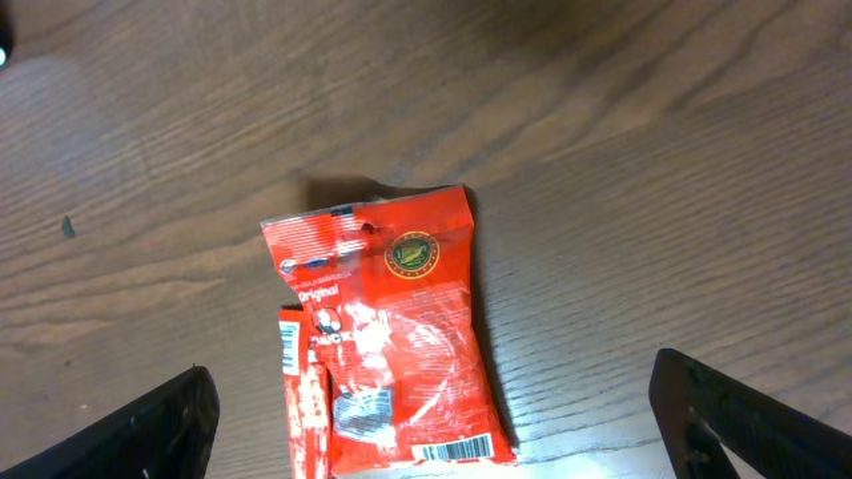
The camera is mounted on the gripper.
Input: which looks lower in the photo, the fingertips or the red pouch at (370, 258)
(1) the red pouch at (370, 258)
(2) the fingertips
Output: 2
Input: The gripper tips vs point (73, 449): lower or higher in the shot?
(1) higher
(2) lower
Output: 1
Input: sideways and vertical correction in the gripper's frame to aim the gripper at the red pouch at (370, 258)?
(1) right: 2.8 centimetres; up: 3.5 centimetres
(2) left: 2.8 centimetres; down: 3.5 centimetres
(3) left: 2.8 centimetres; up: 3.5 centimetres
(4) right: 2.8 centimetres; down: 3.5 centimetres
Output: 2
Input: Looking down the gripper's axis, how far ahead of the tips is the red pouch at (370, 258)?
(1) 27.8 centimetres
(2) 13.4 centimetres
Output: 2
